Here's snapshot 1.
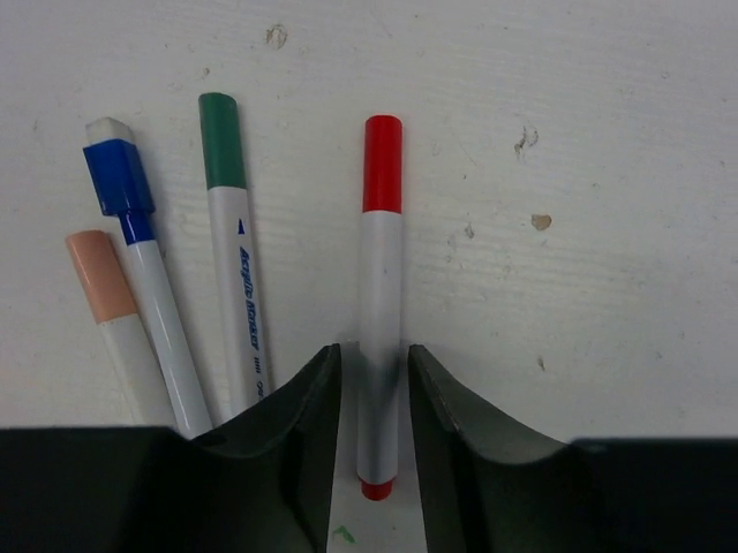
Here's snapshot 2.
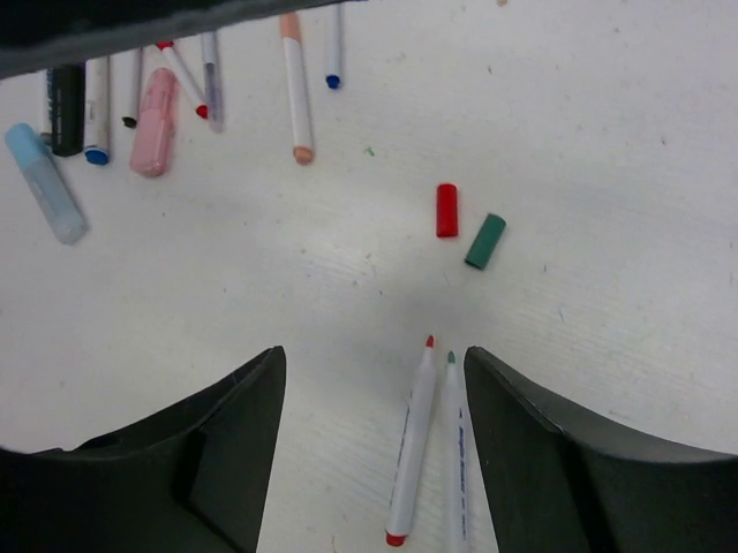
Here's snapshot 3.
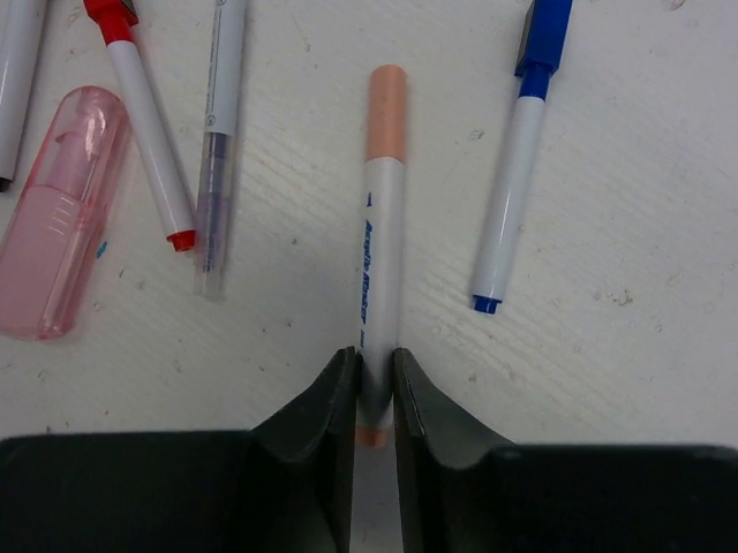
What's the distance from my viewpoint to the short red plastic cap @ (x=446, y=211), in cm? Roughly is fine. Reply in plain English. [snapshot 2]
The camera is 26 cm from the short red plastic cap @ (x=446, y=211).
